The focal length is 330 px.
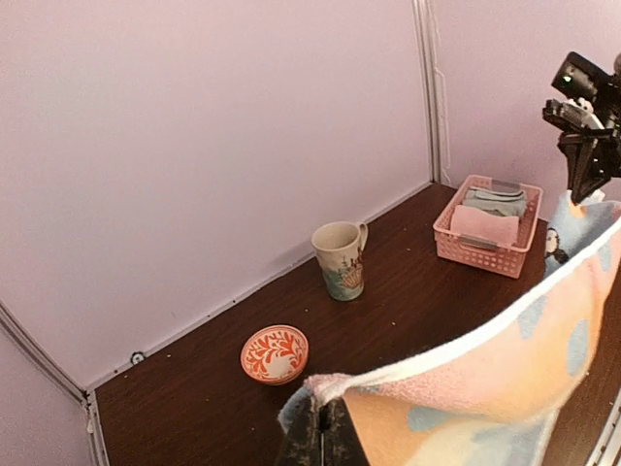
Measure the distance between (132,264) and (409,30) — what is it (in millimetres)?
915

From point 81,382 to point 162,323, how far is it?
0.259m

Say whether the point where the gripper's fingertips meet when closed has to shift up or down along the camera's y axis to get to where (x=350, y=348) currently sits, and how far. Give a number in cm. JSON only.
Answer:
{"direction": "down", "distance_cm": 13.2}

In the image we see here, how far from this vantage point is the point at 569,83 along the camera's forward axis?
326 millimetres

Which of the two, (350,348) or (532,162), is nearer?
(350,348)

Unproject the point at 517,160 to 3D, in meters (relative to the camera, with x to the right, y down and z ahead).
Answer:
(0.551, -0.227, 0.774)

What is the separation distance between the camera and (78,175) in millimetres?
456

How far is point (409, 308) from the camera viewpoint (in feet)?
1.970

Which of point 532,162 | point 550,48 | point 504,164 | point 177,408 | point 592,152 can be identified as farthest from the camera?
point 504,164

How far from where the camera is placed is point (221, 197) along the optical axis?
2.102 ft

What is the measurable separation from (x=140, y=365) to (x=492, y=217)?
2.744ft

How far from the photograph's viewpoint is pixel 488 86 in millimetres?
738

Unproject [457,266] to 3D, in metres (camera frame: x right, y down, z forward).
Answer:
(0.298, 0.051, 0.660)

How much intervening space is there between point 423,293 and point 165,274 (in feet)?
1.720

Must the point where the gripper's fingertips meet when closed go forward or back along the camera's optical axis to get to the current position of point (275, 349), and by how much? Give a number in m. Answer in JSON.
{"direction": "forward", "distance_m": 0.461}

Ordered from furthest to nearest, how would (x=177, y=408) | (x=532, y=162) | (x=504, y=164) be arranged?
(x=504, y=164), (x=532, y=162), (x=177, y=408)

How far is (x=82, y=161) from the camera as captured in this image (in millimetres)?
455

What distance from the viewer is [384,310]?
2.003ft

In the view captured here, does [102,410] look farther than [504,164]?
No

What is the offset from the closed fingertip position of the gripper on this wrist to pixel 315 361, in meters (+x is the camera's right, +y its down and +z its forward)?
(-0.006, 0.154, 0.451)

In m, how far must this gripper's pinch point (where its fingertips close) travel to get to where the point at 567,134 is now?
0.468

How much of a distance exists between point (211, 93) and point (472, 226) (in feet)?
2.015

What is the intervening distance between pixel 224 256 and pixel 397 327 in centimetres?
38.8

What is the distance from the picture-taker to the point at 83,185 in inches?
18.45

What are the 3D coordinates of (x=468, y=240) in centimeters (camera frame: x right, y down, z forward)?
(29.9, -0.5, 60.9)

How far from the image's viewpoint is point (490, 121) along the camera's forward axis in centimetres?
79.1
